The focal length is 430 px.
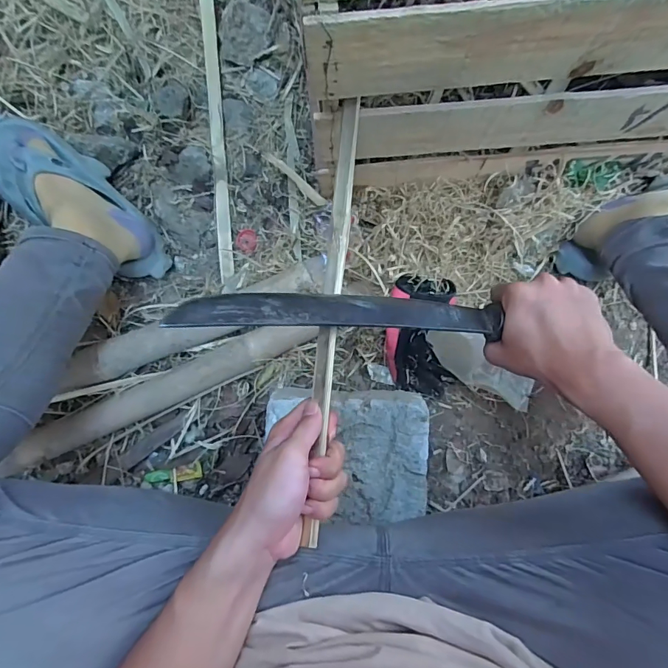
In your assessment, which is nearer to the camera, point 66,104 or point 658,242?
point 658,242

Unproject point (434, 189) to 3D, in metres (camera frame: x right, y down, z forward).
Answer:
(0.139, -0.199, 0.591)

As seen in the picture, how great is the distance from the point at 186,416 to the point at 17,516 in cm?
28.4

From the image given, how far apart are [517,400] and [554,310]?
0.274 meters

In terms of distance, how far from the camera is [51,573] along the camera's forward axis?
1.045 feet

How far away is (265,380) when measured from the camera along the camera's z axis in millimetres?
614

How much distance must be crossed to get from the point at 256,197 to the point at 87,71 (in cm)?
33.6

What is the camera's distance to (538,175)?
1.923ft

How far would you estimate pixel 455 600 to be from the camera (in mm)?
339

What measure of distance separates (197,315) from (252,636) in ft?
0.838

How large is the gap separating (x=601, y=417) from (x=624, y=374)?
0.123 ft

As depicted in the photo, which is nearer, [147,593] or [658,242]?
[147,593]

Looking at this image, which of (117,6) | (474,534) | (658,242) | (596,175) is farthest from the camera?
(117,6)

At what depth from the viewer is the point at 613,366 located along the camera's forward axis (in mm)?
338

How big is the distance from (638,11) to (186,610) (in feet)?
1.812

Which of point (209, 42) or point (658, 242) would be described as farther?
point (209, 42)

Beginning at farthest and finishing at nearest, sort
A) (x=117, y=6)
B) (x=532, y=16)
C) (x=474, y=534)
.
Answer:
(x=117, y=6) > (x=474, y=534) > (x=532, y=16)

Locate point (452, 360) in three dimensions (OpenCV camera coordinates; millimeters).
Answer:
(163, 36, 589)

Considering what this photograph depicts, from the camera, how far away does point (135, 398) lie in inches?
23.61

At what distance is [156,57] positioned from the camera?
65.8 cm

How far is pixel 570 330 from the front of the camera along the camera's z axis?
0.354 metres

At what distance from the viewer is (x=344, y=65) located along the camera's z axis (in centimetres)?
35.5

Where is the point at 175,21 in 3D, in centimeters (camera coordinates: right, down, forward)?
(-25.0, -49.2, 67.5)
